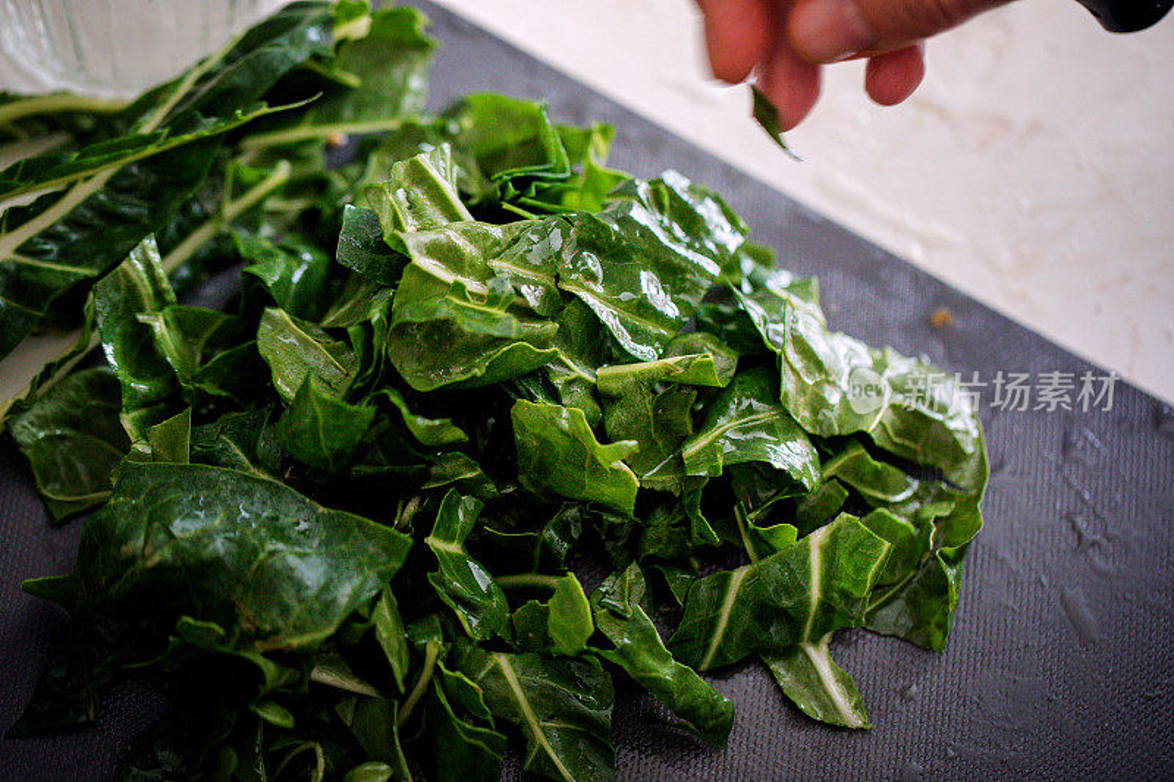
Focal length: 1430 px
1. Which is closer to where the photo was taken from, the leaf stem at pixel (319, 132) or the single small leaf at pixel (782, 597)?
the single small leaf
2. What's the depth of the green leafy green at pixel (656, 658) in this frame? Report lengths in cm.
about 39.2 cm
